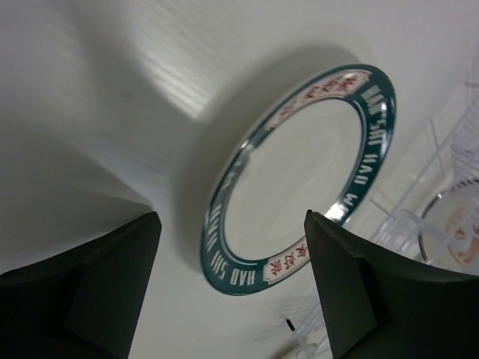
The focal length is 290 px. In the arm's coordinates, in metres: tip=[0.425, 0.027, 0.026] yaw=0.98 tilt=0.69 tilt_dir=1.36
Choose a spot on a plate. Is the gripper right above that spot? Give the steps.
Plate: at (299, 172)
Going straight down, the gripper lands at: (218, 206)
Offset right in the image ≈ 0.072 m
Offset up in the image ≈ -0.013 m, ignoring height (the point only appears above the landing spot because of the viewpoint)
Image right, in the arm's axes = (cos(yaw), sin(yaw)) = (cos(0.98), sin(0.98)) = (0.557, 0.830)
Image up, in the arm's axes = (-sin(yaw), cos(yaw)) = (-0.830, 0.557)
Move = offset right × image right + offset up × image up = 0.072 × (0.557, 0.830) + (-0.013) × (-0.830, 0.557) = (0.051, 0.053) m
Target = tip + move = (0.425, 0.027) + (0.051, 0.053) = (0.476, 0.080) m
Length of the move = √(0.051² + 0.053²) = 0.074 m
Lined up (within 0.02 m)? 0.074 ≥ 0.02, so no
